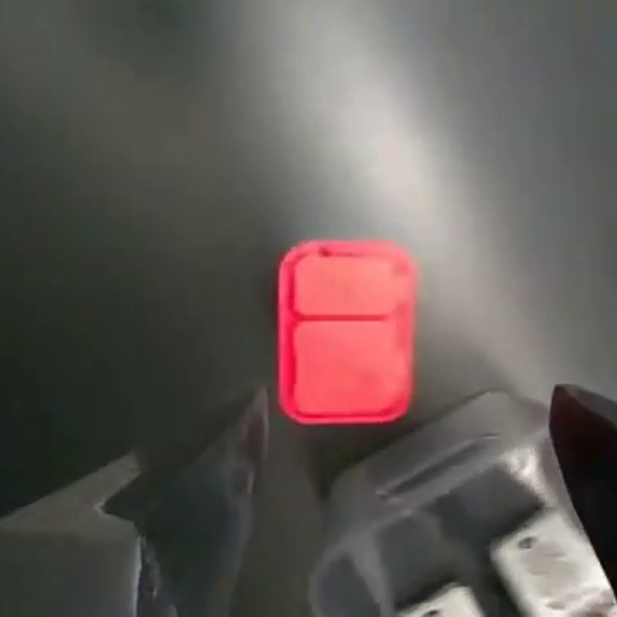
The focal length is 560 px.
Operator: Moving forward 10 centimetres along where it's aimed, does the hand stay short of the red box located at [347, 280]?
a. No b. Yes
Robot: a
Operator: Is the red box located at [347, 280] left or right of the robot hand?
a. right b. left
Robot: b
